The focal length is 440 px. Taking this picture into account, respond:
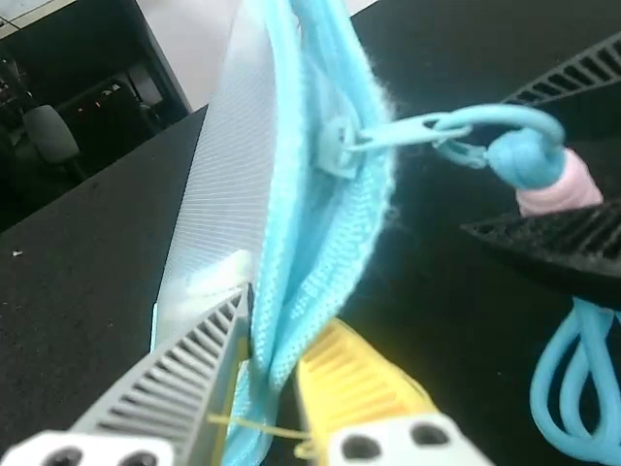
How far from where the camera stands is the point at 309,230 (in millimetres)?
122

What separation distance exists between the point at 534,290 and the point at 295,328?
6.71 inches

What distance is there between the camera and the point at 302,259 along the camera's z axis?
0.398 ft

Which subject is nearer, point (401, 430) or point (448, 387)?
point (401, 430)

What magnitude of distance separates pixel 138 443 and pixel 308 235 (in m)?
0.07

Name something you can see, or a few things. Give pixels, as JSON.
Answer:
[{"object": "zip slider", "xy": [334, 146]}]

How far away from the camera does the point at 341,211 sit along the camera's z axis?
0.404 ft

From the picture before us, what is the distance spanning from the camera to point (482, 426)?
200 mm

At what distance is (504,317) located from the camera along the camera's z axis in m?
0.23

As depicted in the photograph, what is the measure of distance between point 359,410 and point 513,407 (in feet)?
0.47

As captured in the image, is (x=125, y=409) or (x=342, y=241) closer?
(x=125, y=409)

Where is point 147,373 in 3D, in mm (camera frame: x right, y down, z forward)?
(-35, 29, 94)

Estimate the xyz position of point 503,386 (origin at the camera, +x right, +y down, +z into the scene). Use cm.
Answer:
(9.1, 7.1, 20.8)

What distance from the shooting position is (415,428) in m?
0.08

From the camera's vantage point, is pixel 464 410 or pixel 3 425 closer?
pixel 464 410

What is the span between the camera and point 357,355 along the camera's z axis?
0.11 metres

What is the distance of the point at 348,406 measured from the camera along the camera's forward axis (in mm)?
92
